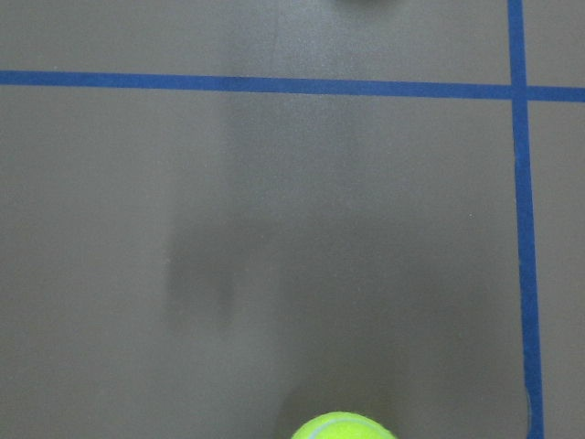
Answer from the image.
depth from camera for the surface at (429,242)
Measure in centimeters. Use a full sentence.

Relative to the camera, the surface at (429,242) sits at a depth of 25.7 centimeters.

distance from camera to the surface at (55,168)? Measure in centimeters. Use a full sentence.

The camera is separated from the surface at (55,168) by 26.8 centimeters.

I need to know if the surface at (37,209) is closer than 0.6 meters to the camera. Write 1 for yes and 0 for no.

1

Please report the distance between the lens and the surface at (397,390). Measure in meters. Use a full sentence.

The surface at (397,390) sits 0.244 meters from the camera.

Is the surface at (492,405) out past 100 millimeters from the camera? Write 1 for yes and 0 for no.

1

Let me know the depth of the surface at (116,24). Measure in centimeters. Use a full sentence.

The depth of the surface at (116,24) is 28.3 centimeters.

